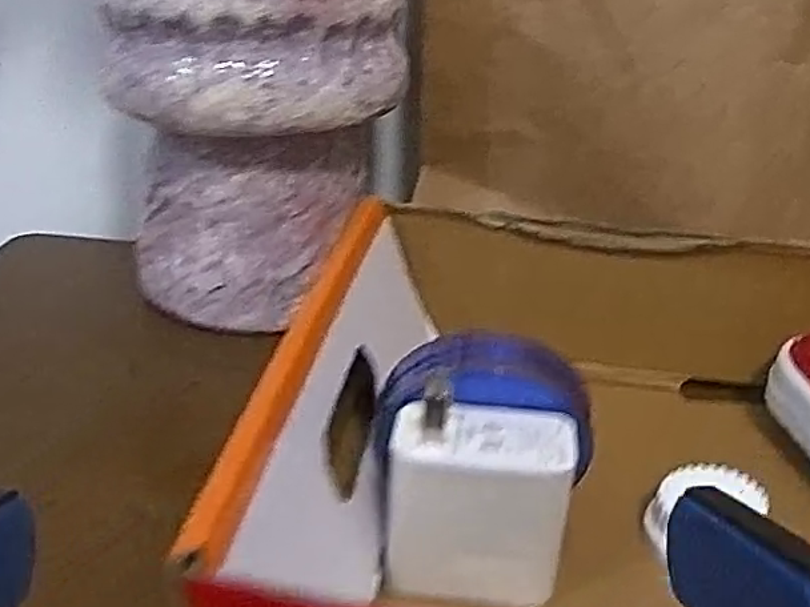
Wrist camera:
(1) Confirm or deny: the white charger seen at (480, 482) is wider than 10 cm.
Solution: no
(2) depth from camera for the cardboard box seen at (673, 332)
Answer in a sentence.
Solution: The cardboard box seen at (673, 332) sits about 38.7 cm away.
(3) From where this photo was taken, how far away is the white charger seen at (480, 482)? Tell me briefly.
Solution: Around 26.0 cm.
